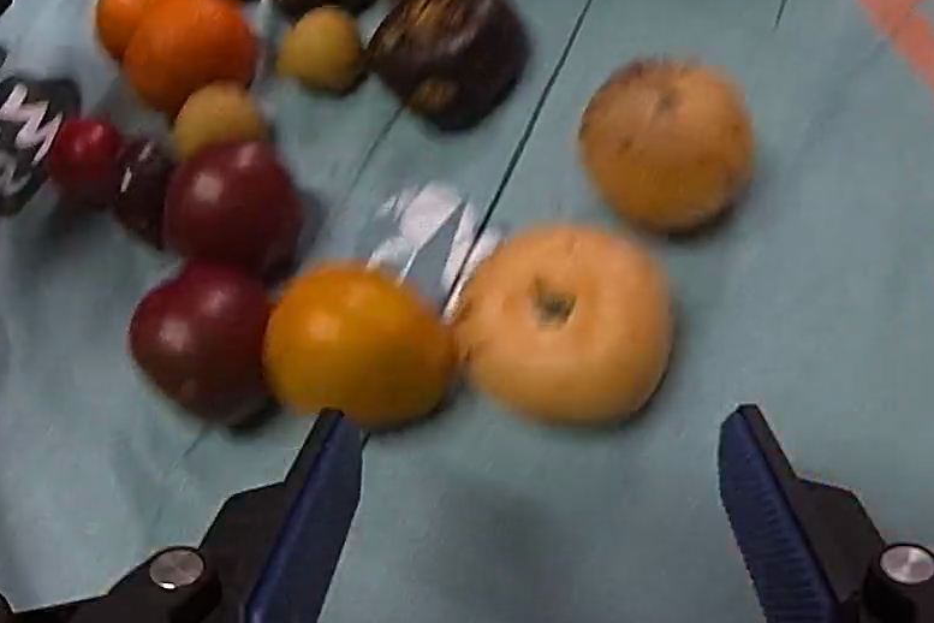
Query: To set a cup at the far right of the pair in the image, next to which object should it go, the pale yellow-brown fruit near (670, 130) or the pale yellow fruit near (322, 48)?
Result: The pale yellow-brown fruit.
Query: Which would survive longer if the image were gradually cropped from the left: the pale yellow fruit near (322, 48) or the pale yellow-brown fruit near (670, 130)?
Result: The pale yellow-brown fruit.
